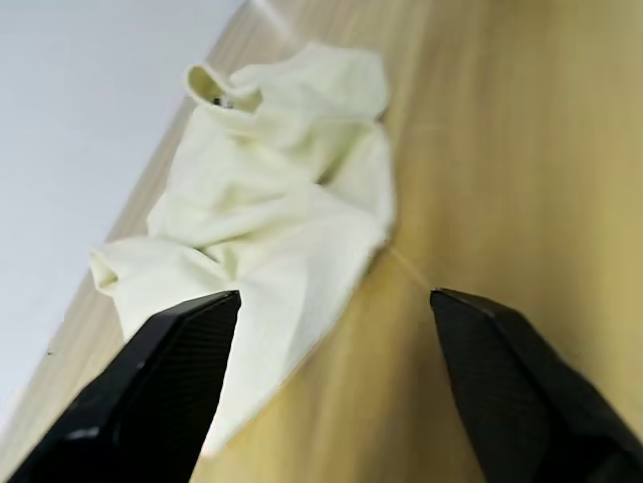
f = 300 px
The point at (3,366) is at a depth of 45.7 cm.
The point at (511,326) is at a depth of 6.6 cm.
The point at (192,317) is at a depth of 7.0 cm.
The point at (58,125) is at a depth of 51.4 cm.
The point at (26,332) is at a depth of 48.1 cm.
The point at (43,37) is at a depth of 49.2 cm.
